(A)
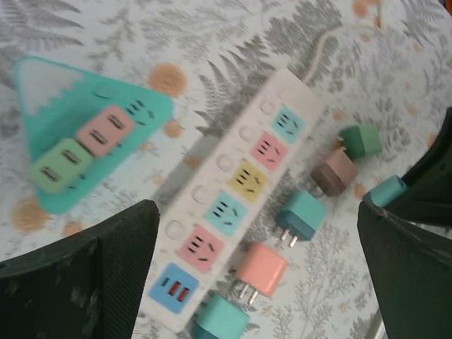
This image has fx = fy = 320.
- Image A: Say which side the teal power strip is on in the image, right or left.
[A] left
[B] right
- [A] left
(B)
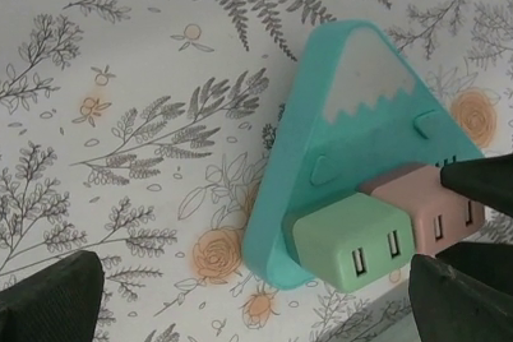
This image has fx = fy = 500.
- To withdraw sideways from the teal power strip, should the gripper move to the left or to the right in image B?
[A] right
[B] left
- [B] left
